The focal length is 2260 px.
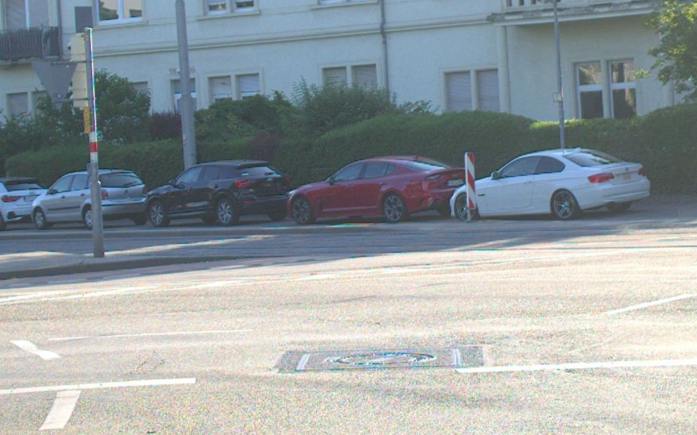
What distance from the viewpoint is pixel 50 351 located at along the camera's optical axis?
15747mm

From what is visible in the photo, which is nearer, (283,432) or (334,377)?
(283,432)

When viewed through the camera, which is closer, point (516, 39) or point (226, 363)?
point (226, 363)

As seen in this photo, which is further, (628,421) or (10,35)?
(10,35)

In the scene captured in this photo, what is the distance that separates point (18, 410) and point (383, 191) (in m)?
37.1

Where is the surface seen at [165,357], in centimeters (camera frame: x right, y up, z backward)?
(-120, -91, -1481)

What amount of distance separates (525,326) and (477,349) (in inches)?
52.5

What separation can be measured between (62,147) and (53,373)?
168 feet

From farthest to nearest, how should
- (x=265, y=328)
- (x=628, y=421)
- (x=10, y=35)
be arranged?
1. (x=10, y=35)
2. (x=265, y=328)
3. (x=628, y=421)

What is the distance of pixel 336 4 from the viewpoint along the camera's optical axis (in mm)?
72722

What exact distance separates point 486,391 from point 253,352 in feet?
9.47

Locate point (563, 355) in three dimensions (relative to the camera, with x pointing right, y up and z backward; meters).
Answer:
(1.36, -0.87, -14.27)

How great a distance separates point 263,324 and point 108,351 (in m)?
2.03

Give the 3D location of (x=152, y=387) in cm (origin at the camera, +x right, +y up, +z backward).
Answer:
(-114, -98, -1315)

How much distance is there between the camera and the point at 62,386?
1338 centimetres

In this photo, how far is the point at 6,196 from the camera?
60551 millimetres

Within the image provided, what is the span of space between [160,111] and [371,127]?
10777mm

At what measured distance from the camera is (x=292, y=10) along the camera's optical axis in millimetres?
73701

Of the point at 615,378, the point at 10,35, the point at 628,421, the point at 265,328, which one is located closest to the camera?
the point at 628,421

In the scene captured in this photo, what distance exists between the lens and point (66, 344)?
16141mm

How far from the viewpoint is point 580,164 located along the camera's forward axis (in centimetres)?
4470

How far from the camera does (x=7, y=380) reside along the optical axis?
45.9 ft

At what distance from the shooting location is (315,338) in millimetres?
15915
